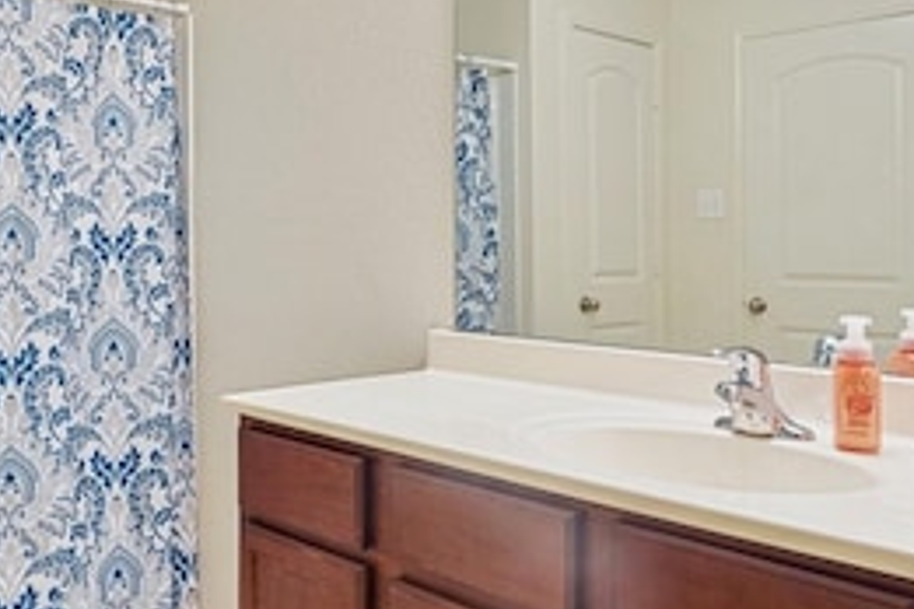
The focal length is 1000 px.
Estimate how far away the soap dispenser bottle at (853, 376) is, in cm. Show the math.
Opposite edges: (854, 314), (857, 455)
Physical span ≈ 18.6 cm
Span in pixels = √((857 - 854)² + (455 - 314)²) = 141 px
Depth = focal length · physical span / span in pixels = 1000 · 18.6 / 141 = 131.9 cm
